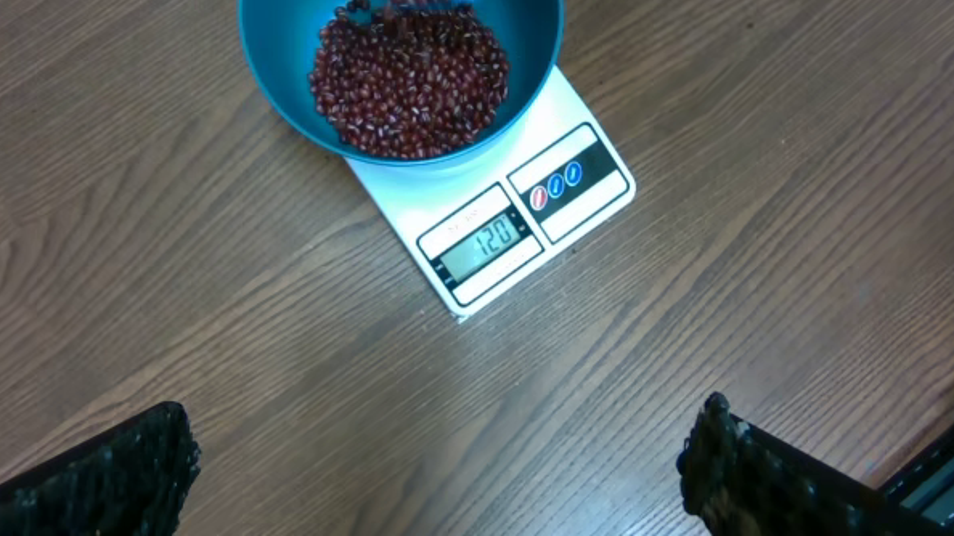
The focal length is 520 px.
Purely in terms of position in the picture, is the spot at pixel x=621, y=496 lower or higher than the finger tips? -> Lower.
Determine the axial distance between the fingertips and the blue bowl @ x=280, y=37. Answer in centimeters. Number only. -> 25
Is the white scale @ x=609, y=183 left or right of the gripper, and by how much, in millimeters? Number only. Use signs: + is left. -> -108
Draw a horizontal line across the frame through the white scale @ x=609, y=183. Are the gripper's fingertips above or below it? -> Below.
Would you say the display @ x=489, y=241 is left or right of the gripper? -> right
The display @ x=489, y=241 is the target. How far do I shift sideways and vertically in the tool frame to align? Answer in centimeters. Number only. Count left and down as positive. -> [-3, 8]
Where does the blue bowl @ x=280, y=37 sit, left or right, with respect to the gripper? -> left
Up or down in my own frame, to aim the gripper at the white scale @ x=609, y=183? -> down
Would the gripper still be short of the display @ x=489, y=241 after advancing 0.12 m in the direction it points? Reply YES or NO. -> YES.
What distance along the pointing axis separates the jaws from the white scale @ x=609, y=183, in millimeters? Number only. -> 266
